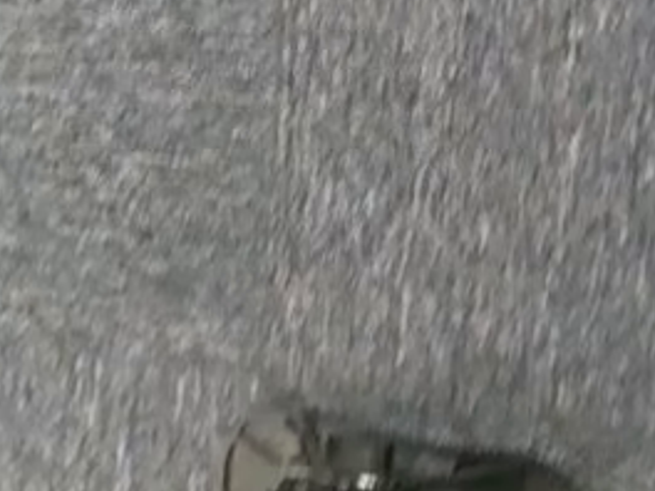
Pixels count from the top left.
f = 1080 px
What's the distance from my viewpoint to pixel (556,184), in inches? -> Approximately 13.3 inches.
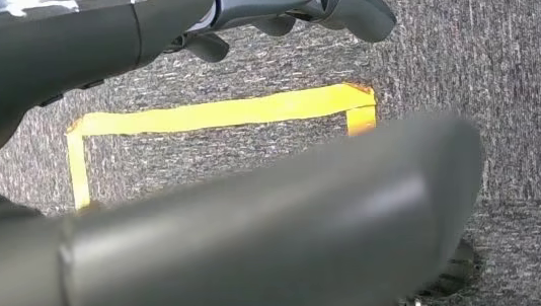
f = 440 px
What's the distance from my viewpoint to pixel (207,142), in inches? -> Approximately 15.6 inches.
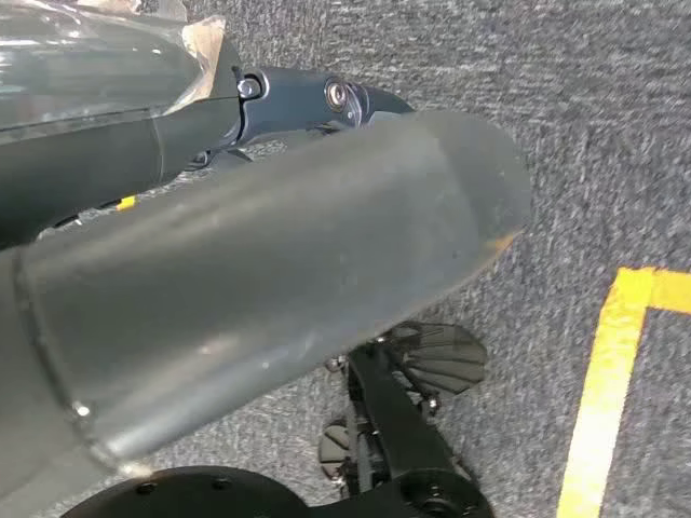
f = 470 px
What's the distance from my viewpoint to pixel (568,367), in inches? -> Approximately 12.6 inches.
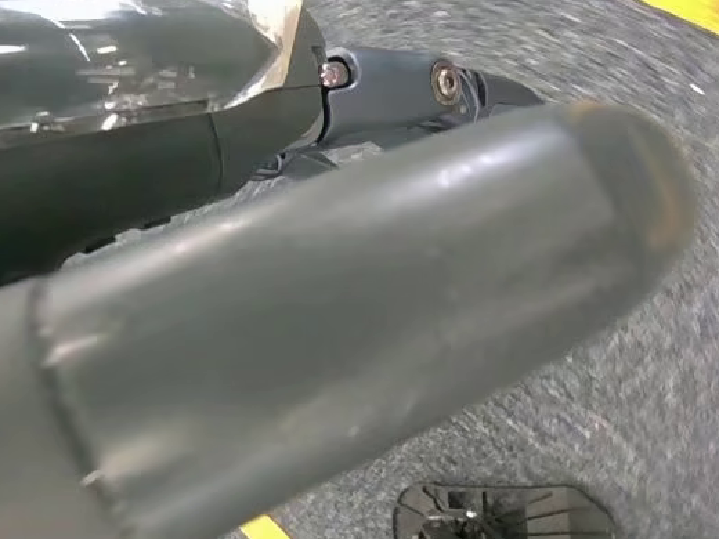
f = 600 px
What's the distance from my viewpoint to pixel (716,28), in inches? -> Approximately 11.8 inches.
